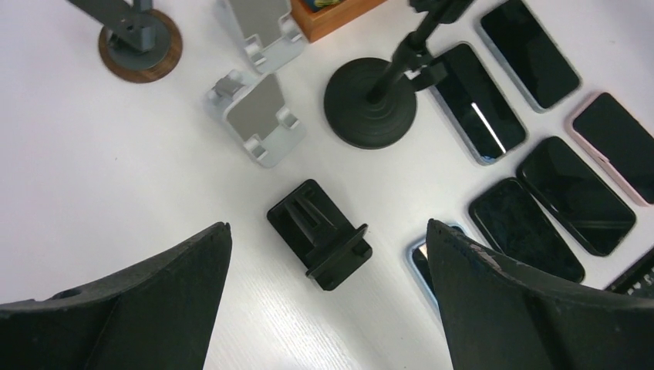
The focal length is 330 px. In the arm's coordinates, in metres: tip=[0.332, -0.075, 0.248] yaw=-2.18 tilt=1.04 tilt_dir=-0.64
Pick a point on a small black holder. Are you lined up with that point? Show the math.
Small black holder: pixel (328, 244)
Where the gripper would land if lowered straight down: (321, 233)
Offset right in the picture ≈ 0.005 m
Offset up in the picture ≈ -0.010 m
Picture right, in the arm's axes = (cos(yaw), sin(yaw)) = (cos(-2.18), sin(-2.18)) = (-0.572, -0.820)
Picture up, in the arm's axes = (-sin(yaw), cos(yaw)) = (0.820, -0.572)
Move = offset right × picture right + offset up × picture up = 0.005 × (-0.572, -0.820) + (-0.010) × (0.820, -0.572) = (-0.011, 0.002) m
Target = tip + move = (0.332, -0.075) + (-0.011, 0.002) = (0.321, -0.073) m
Length of the move = √((-0.011)² + 0.002²) = 0.011 m
Lined up (within 0.02 m)? 0.011 < 0.02, so yes
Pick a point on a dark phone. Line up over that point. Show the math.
Dark phone: pixel (539, 65)
Where the gripper would land if lowered straight down: (321, 233)
Offset right in the picture ≈ 0.283 m
Offset up in the picture ≈ 0.212 m
Picture right, in the arm's axes = (cos(yaw), sin(yaw)) = (cos(-2.18), sin(-2.18)) = (-0.572, -0.820)
Picture up, in the arm's axes = (-sin(yaw), cos(yaw)) = (0.820, -0.572)
Move = offset right × picture right + offset up × picture up = 0.283 × (-0.572, -0.820) + 0.212 × (0.820, -0.572) = (0.012, -0.353) m
Target = tip + move = (0.332, -0.075) + (0.012, -0.353) = (0.344, -0.428) m
Length of the move = √(0.012² + (-0.353)²) = 0.353 m
Lined up to begin with (within 0.02 m)? 0.353 ≥ 0.02, so no
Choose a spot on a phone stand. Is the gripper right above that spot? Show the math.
Phone stand: pixel (260, 23)
Where the gripper would land if lowered straight down: (321, 233)
Offset right in the picture ≈ -0.064 m
Offset up in the picture ≈ 0.223 m
Picture right, in the arm's axes = (cos(yaw), sin(yaw)) = (cos(-2.18), sin(-2.18)) = (-0.572, -0.820)
Picture up, in the arm's axes = (-sin(yaw), cos(yaw)) = (0.820, -0.572)
Move = offset right × picture right + offset up × picture up = -0.064 × (-0.572, -0.820) + 0.223 × (0.820, -0.572) = (0.219, -0.075) m
Target = tip + move = (0.332, -0.075) + (0.219, -0.075) = (0.551, -0.150) m
Length of the move = √(0.219² + (-0.075)²) = 0.231 m
Lined up (within 0.02 m)? 0.231 ≥ 0.02, so no
